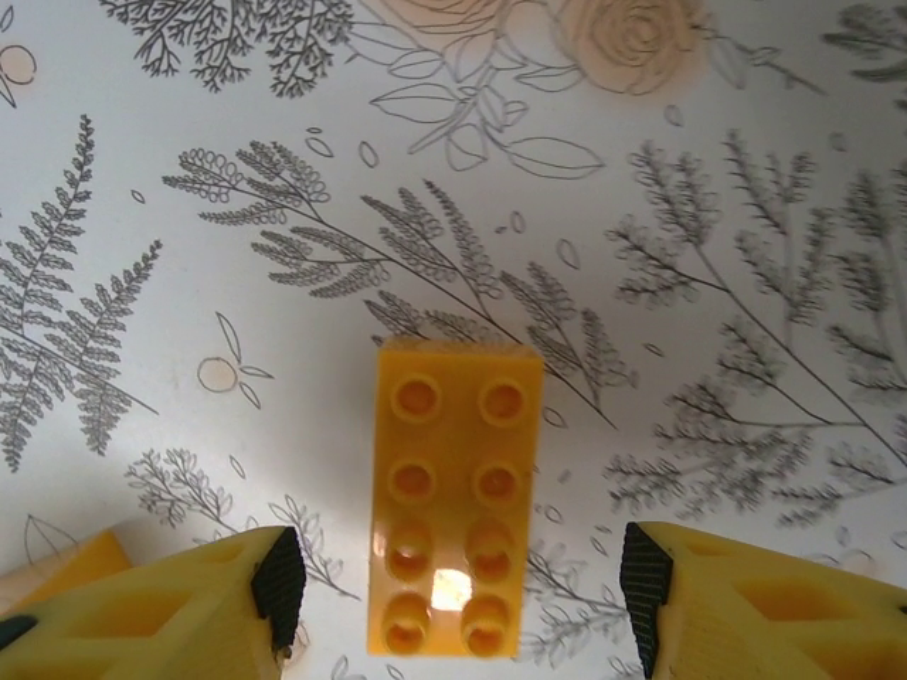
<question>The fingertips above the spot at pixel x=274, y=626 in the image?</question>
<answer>yes</answer>
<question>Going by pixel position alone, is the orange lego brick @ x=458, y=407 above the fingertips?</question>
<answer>yes</answer>
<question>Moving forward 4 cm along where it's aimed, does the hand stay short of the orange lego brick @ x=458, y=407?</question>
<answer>no</answer>
